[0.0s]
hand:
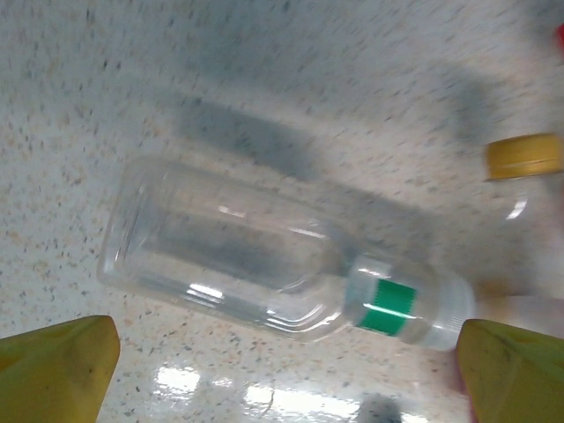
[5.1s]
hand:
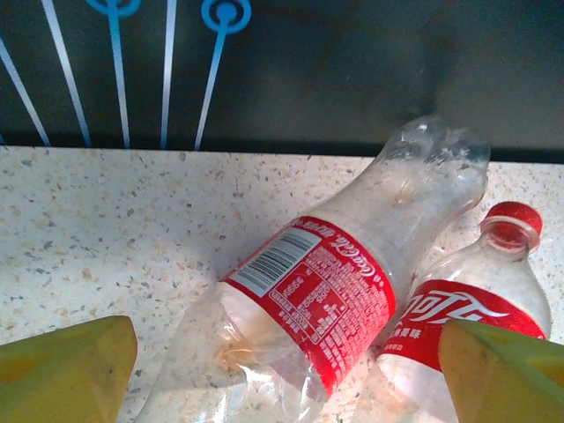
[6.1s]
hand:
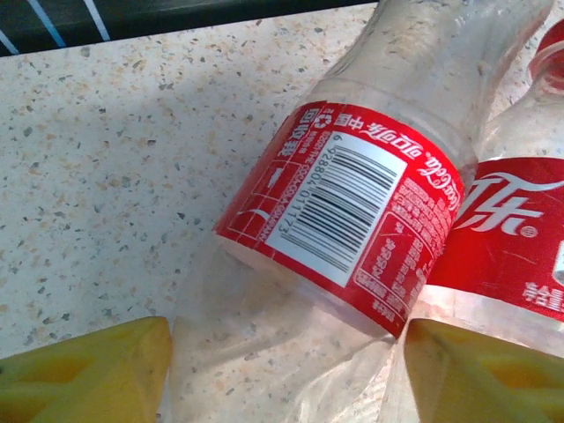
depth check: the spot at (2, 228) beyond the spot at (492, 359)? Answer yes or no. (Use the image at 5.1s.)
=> Yes.
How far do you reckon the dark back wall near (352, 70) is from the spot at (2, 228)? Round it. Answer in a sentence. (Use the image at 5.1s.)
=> The dark back wall near (352, 70) and the spot at (2, 228) sit about 7 inches from each other.
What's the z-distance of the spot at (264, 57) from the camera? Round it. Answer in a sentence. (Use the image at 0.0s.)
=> The spot at (264, 57) appears at a camera distance of 7 inches.
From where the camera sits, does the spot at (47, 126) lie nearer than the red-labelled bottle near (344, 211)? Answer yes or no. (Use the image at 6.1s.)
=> No.
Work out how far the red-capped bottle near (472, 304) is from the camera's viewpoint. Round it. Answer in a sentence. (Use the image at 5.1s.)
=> In camera coordinates, the red-capped bottle near (472, 304) has a depth of 6 inches.
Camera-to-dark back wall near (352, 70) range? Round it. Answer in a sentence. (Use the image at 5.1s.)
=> The camera's distance to the dark back wall near (352, 70) comes out to 6 inches.
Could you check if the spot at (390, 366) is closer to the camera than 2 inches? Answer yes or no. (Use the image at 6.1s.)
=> No.
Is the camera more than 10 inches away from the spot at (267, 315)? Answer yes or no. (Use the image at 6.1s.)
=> No.
